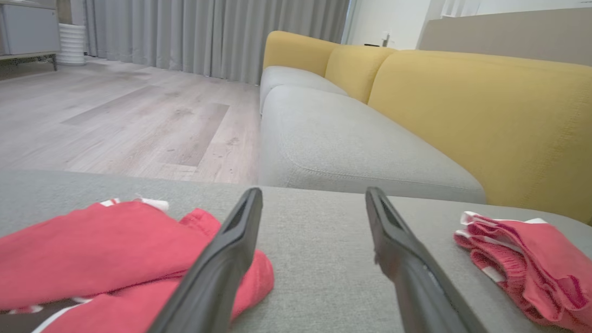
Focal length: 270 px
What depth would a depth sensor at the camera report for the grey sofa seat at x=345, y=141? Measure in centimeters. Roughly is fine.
68
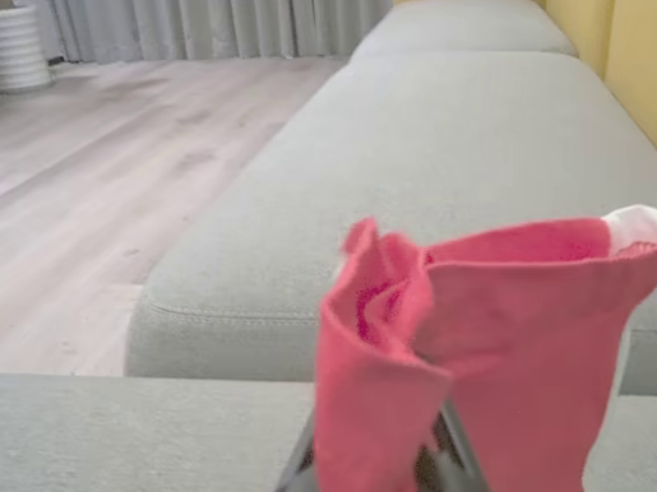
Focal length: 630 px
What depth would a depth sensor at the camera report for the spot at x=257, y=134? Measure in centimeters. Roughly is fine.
224
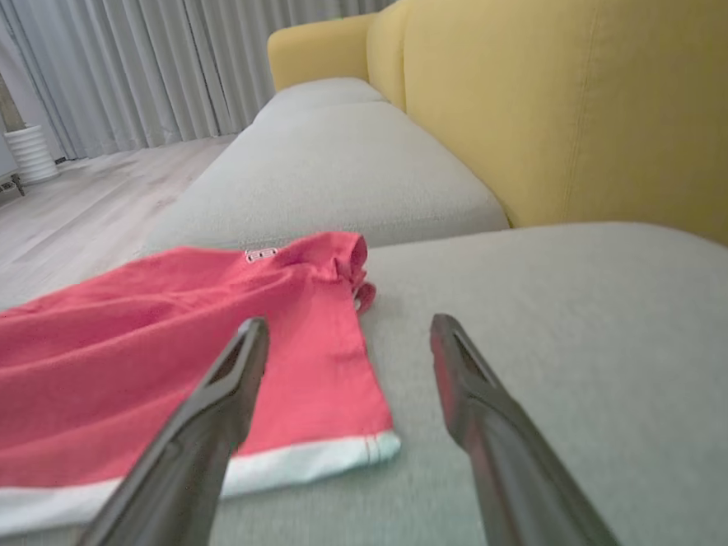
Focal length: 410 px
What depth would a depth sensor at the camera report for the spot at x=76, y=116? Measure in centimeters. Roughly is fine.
327
